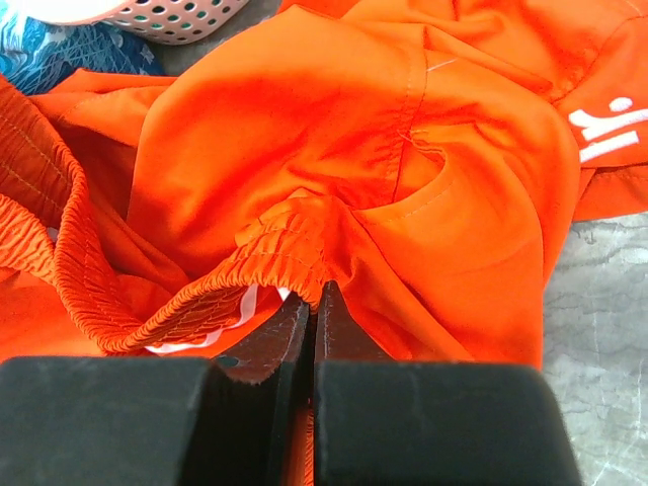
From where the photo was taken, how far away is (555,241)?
0.186 m

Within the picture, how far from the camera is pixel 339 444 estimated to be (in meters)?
0.030

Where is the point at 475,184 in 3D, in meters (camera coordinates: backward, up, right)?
(-0.186, 0.026, 0.067)

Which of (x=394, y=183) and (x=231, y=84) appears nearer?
(x=231, y=84)

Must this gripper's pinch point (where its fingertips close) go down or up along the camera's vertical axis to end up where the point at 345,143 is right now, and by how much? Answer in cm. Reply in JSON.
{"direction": "up", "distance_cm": 6.7}

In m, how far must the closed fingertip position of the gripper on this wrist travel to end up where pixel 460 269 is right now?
0.074

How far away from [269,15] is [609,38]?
0.185m

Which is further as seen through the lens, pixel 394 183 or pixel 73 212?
pixel 394 183

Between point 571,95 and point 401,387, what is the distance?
20.5 cm

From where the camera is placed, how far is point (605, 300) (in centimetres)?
19.7

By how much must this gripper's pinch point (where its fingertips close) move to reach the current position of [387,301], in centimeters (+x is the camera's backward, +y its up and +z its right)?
(-3.6, -1.0, 3.1)

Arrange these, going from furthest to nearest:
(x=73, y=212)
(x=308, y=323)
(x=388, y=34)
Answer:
1. (x=388, y=34)
2. (x=73, y=212)
3. (x=308, y=323)

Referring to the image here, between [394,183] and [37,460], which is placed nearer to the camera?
[37,460]

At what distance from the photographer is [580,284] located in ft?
0.657

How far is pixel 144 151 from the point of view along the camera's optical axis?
0.185m

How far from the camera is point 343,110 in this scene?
0.609 feet

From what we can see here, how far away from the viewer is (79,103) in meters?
0.191

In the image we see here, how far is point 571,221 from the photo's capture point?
0.185 metres

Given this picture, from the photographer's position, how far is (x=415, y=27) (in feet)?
0.649

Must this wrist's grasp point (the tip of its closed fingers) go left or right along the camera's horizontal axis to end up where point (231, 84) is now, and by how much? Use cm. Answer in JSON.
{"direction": "left", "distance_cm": 3.8}

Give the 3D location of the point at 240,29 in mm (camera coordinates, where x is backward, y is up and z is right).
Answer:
(-251, 134, -58)

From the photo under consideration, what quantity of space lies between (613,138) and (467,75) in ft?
0.245

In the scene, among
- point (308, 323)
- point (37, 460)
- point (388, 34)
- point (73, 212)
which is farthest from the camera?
point (388, 34)

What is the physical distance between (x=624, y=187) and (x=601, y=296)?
5.4 centimetres

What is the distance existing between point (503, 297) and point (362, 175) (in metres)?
0.089

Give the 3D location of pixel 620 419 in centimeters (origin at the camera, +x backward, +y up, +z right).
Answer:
(-19.6, -8.9, 14.4)

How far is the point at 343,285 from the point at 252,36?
116mm
